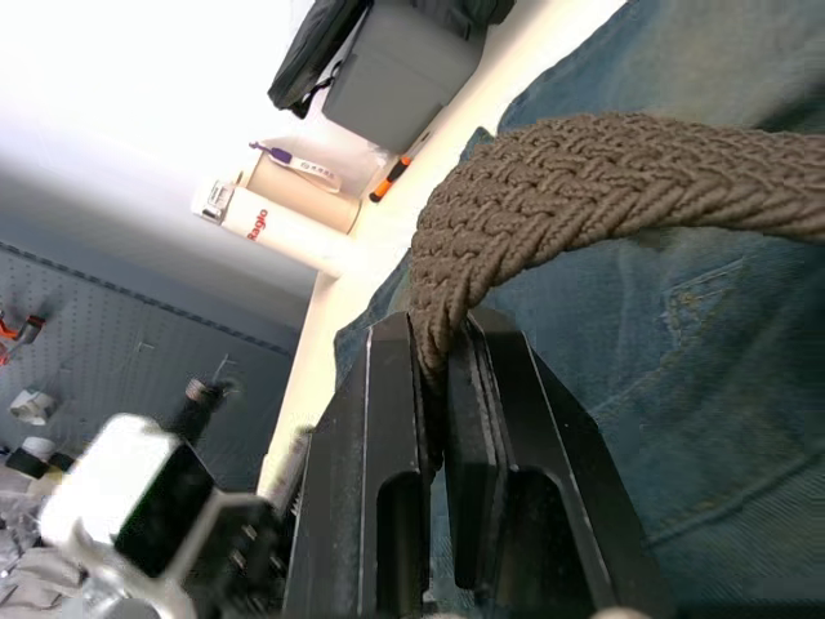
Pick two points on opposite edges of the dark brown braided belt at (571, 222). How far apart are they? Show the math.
Physical size ~ 5.9 cm
Endpoints: (411, 282), (804, 135)
Size in pixels = sqrt((804 - 411)**2 + (282 - 135)**2) = 420 px
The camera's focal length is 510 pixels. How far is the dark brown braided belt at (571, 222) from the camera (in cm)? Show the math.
Distance = focal length * physical size / size in pixels = 510 * 5.9 / 420 = 7.2 cm
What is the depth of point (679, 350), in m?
0.18
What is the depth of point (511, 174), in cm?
7.5
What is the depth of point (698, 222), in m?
0.06
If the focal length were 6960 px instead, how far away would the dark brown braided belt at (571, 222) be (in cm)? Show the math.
Distance = focal length * physical size / size in pixels = 6960 * 5.9 / 420 = 97.8 cm
